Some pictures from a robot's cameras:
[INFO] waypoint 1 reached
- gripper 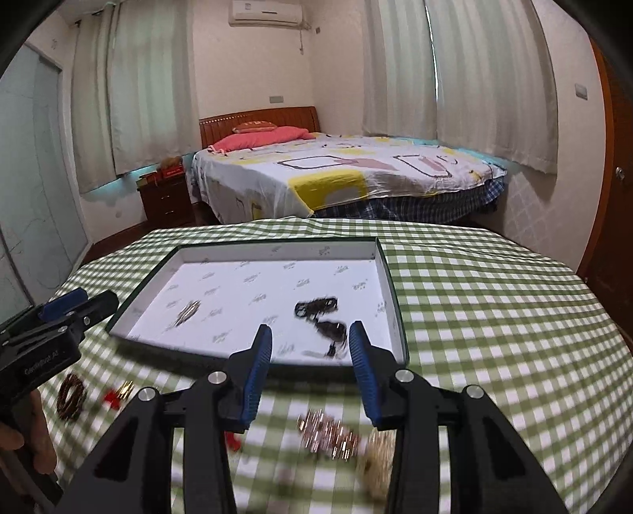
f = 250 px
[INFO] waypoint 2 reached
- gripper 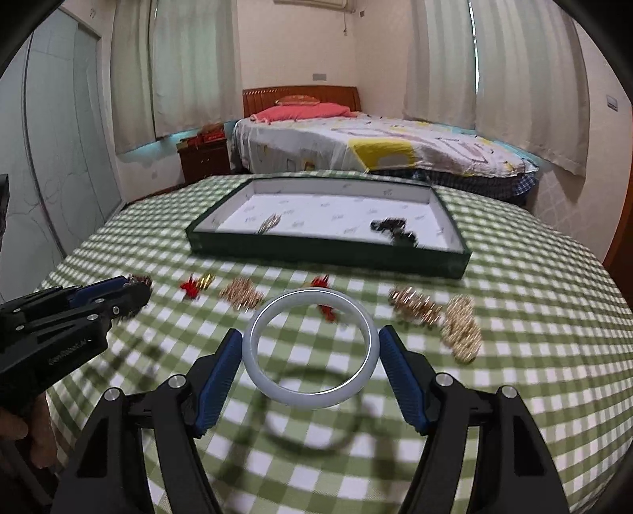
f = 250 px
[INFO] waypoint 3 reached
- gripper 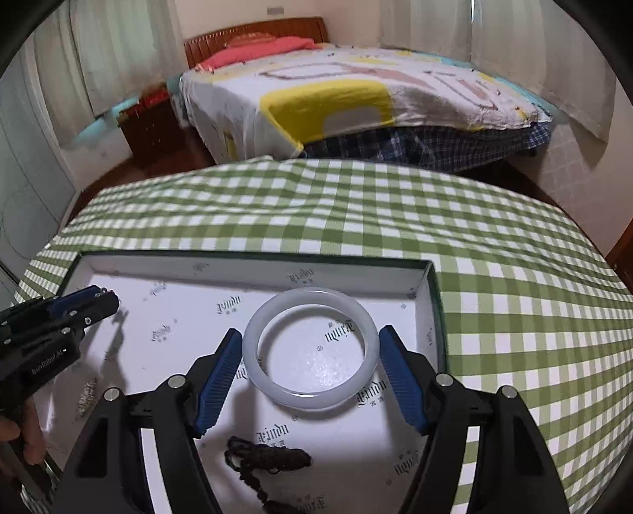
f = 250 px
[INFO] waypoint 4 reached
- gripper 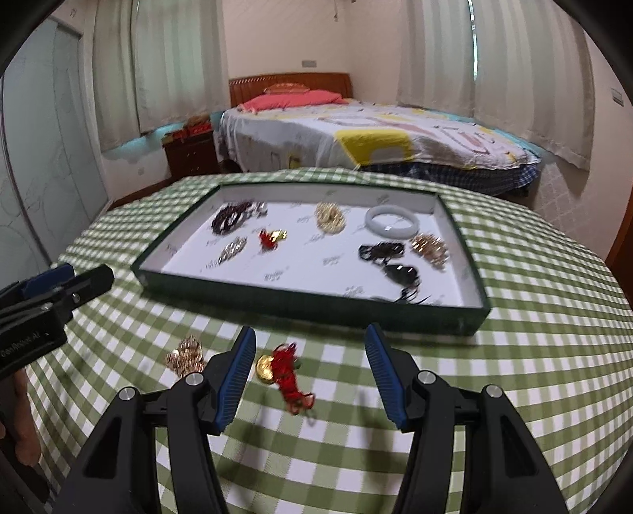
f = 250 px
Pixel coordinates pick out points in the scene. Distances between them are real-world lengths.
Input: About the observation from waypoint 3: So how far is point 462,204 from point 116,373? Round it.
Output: About 15 inches
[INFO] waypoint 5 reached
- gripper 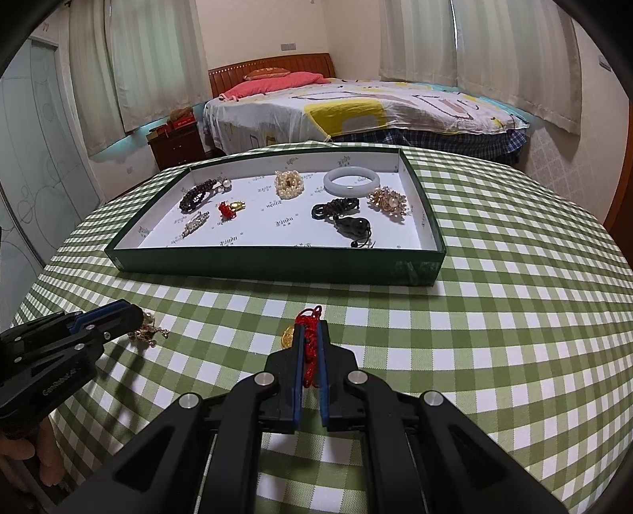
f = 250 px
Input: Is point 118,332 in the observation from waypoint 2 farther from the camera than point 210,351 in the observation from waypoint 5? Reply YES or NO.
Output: YES
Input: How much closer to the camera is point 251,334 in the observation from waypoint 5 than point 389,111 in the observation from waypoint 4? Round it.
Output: 41 inches
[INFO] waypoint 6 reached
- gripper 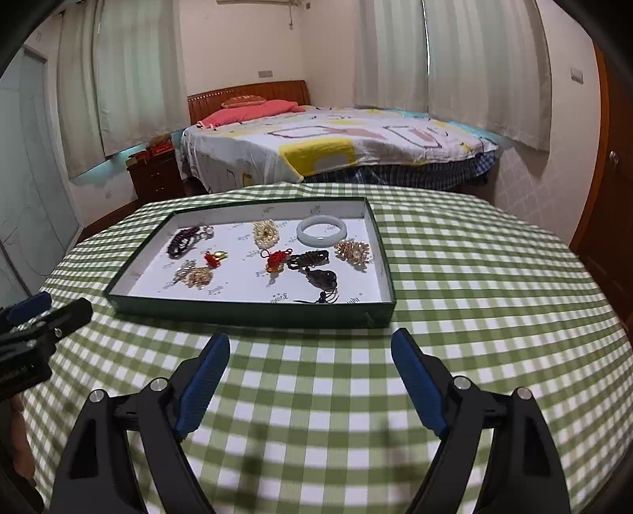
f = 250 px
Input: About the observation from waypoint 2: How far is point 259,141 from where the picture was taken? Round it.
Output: About 52 inches
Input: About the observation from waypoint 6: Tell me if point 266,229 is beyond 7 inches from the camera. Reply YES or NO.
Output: YES
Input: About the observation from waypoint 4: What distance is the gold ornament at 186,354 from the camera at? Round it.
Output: About 6 inches
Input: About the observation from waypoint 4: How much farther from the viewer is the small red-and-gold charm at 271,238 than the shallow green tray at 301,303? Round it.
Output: About 4 inches
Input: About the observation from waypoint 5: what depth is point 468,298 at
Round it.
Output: About 6 inches
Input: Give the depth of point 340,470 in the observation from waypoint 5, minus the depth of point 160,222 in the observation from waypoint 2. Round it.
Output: -12 inches
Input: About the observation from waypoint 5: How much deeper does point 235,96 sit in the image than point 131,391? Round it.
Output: About 59 inches
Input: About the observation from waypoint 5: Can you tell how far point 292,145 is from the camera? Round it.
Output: About 18 inches
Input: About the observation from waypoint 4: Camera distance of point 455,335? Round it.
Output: About 7 inches
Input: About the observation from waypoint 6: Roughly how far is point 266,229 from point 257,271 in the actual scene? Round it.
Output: About 3 inches
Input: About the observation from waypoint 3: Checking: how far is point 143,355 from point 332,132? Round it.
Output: About 14 inches
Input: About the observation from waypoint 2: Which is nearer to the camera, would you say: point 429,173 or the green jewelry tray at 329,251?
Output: The green jewelry tray at 329,251
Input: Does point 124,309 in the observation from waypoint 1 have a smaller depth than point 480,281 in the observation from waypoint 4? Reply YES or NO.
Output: NO
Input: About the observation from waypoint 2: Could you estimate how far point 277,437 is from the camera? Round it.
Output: About 5 inches
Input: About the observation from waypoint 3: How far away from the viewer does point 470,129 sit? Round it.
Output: About 18 inches
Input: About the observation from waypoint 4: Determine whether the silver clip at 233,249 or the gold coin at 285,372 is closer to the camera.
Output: The gold coin
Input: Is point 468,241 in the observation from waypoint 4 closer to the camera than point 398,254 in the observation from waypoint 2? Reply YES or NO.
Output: NO
